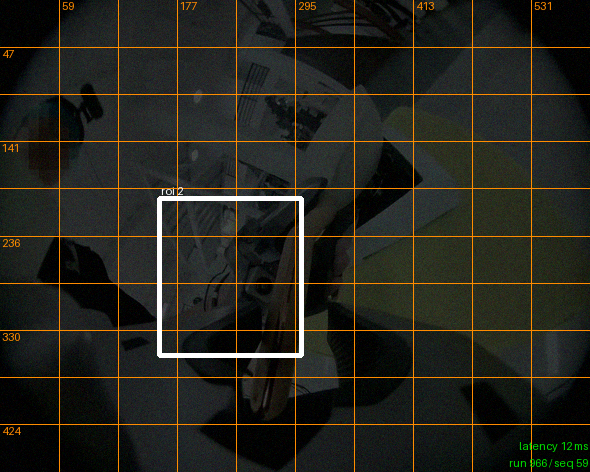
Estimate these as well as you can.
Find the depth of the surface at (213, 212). The camera is separated from the surface at (213, 212) by 156.5 centimetres.
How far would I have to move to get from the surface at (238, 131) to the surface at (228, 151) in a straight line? Straight-line distance, the surface at (238, 131) to the surface at (228, 151): 18.8 centimetres.
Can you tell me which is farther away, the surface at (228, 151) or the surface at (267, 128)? Of the surface at (228, 151) and the surface at (267, 128), the one farther from the camera is the surface at (267, 128).
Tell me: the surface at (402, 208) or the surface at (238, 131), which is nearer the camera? Comparing how far the surface at (402, 208) and the surface at (238, 131) are from the camera, the nearer is the surface at (402, 208).
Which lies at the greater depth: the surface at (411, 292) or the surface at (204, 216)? Of the surface at (411, 292) and the surface at (204, 216), the one farther from the camera is the surface at (204, 216).
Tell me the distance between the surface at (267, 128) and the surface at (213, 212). The real-world distance between the surface at (267, 128) and the surface at (213, 212) is approximately 556.0 centimetres.
